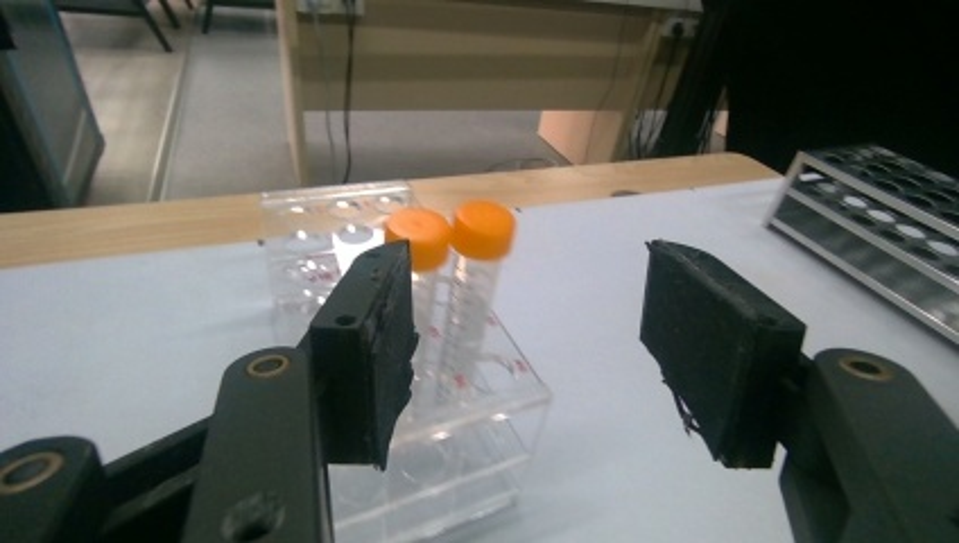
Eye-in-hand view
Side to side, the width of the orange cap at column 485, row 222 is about two centimetres.
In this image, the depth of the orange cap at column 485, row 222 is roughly sixteen centimetres.
